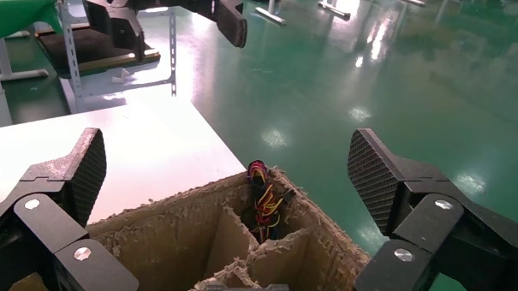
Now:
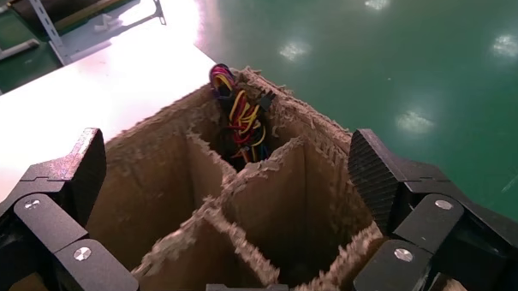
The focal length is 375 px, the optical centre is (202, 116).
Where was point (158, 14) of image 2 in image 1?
[171, 81]
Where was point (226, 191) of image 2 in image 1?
[251, 256]
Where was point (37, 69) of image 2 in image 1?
[40, 98]
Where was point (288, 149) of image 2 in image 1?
[298, 235]
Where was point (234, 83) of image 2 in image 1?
[267, 177]
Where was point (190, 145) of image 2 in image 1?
[223, 215]
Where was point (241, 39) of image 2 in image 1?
[236, 120]
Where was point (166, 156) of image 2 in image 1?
[202, 218]
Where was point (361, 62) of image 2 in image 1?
[340, 169]
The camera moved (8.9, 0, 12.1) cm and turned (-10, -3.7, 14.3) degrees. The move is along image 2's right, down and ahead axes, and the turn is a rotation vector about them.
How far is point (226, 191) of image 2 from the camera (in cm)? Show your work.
Match in image 1: (251, 256)
Lens distortion: small
Without the rotation = (251, 256) rotated by (10, 3.7, -14.3) degrees = (297, 169)
Parallax in x = 297 − 226 = 71 px
Pixels from centre = 297 − 202 = 95 px
Depth = (focal length × move right − pixels from centre × move ahead) ÷ parallax = (375 × 8.9 − 95 × 12.1) ÷ 71 = (3337.5 − 1149.5) ÷ 71 = 2188 ÷ 71 = 30.8 cm
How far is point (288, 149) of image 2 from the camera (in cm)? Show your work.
Match in image 1: (298, 235)
Lens distortion: small
Without the rotation = (298, 235) rotated by (10, 3.7, -14.3) degrees = (339, 139)
Parallax in x = 339 − 288 = 51 px
Pixels from centre = 339 − 202 = 137 px
Depth = (focal length × move right − pixels from centre × move ahead) ÷ parallax = (375 × 8.9 − 137 × 12.1) ÷ 51 = (3337.5 − 1657.7) ÷ 51 = 1679.8 ÷ 51 = 32.9 cm
